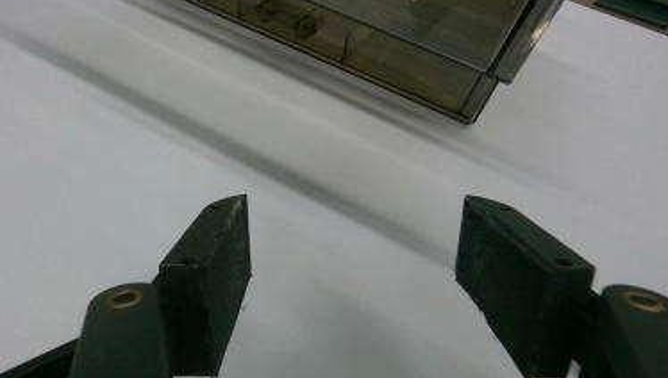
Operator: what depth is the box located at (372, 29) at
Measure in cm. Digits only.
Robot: 20.1
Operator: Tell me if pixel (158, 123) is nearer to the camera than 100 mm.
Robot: No.
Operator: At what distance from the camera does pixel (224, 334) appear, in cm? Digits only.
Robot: 7.6
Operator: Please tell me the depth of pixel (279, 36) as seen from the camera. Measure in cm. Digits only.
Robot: 22.7
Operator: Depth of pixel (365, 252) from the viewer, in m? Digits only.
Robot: 0.148
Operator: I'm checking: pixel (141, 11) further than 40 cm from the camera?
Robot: No.
